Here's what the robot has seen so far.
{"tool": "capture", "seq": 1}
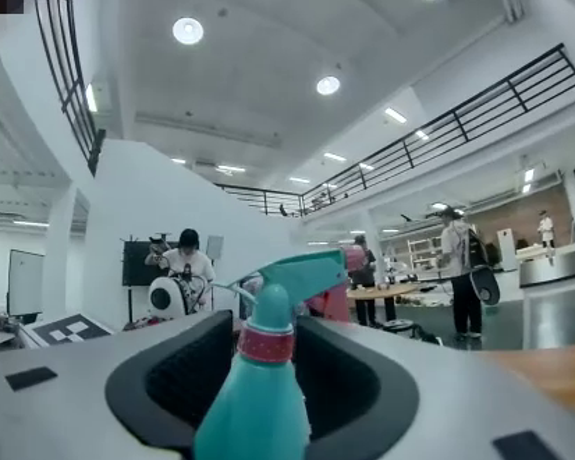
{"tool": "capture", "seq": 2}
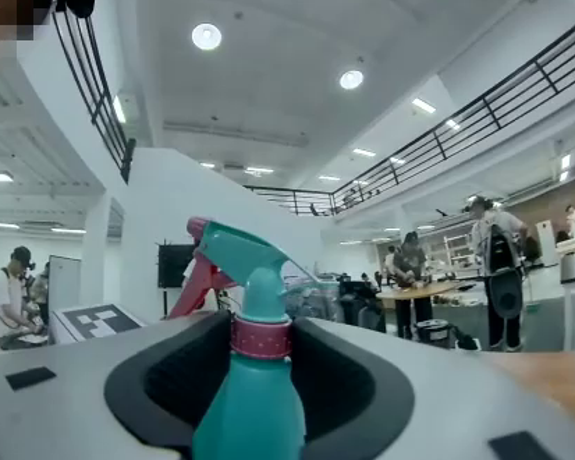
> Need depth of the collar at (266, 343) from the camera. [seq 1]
0.09 metres
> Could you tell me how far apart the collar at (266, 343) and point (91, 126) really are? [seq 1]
3.87 metres
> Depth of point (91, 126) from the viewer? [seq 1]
2.12 metres
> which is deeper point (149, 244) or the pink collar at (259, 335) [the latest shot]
point (149, 244)
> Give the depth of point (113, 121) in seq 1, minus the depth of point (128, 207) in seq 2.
0.47 metres
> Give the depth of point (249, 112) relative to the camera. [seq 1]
4.31 metres
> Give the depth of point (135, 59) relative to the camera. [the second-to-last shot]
2.48 metres
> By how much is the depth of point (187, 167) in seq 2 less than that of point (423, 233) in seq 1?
0.72 metres
